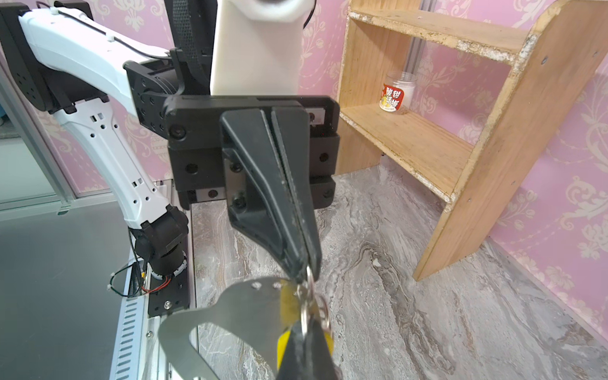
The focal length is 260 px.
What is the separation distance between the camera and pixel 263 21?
0.392 feet

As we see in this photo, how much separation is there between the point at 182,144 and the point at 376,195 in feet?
2.339

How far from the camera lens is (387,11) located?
0.569 meters

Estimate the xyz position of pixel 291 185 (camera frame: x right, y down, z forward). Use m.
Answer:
(-0.005, -0.002, 0.109)

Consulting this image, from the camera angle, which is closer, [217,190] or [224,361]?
[217,190]

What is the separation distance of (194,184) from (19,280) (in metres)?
0.644

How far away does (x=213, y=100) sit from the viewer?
0.445 ft

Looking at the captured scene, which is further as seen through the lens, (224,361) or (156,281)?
(156,281)

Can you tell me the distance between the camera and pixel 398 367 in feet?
1.462

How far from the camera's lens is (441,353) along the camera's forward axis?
1.528 ft

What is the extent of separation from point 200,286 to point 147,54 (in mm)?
415

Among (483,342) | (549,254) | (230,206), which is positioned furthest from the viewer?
(549,254)

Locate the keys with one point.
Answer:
(284, 349)

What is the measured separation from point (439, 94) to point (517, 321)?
572 millimetres

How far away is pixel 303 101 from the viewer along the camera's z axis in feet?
0.528

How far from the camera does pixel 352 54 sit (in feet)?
2.071

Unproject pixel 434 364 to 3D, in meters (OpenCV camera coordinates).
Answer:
(0.224, 0.280, 0.452)

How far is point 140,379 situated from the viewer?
1.356 feet
